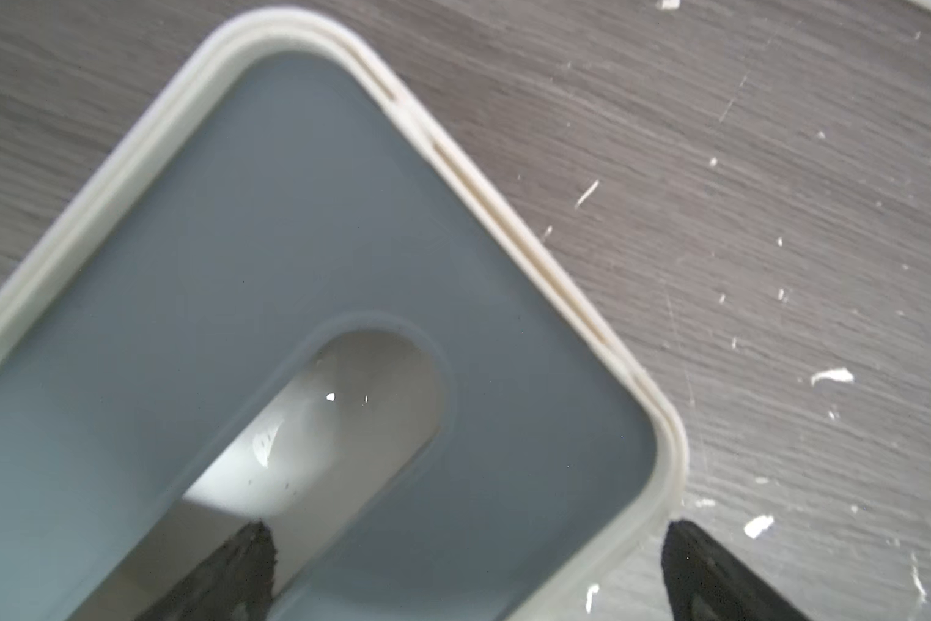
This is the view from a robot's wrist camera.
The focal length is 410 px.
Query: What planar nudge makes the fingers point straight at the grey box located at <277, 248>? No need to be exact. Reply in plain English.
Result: Getting the TCP in line with the grey box located at <277, 248> takes 3cm left and 7cm up.
